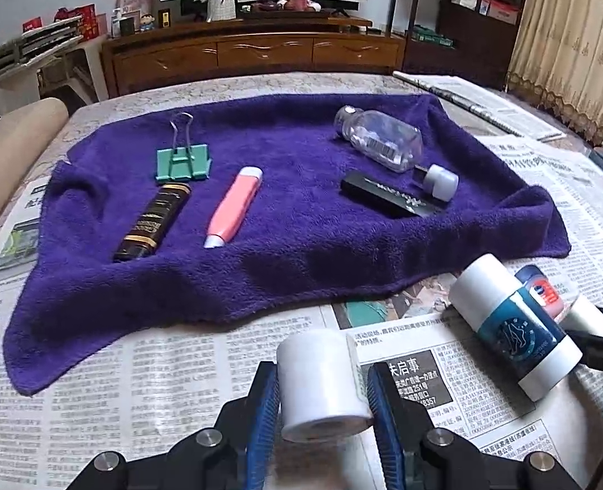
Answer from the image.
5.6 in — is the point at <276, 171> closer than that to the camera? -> no
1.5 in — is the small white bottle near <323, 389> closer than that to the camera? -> no
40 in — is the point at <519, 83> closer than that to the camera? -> no
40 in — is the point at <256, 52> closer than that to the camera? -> no
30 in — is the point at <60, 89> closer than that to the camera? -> no
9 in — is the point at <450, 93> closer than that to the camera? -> no
